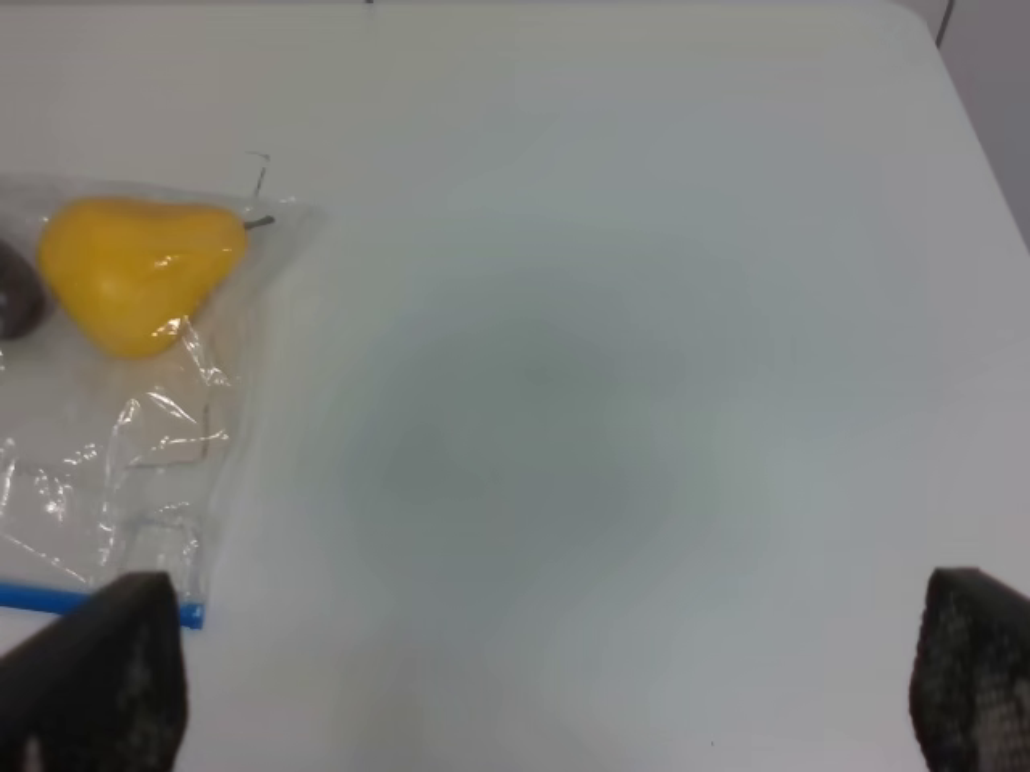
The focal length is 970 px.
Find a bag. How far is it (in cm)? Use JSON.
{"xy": [131, 467], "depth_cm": 45.9}
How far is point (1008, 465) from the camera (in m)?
0.43
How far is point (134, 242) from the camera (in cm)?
46.9
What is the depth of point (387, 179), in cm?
57.5
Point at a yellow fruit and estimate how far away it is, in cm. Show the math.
Pixel: (137, 266)
Edge pixels: (78, 323), (175, 203)
Apparent size = √((175 - 78)² + (323 - 203)²) = 154 px
Actual size ≈ 7.7 cm
Distance = focal length × actual size / apparent size = 970 × 7.7 / 154 = 48.5 cm
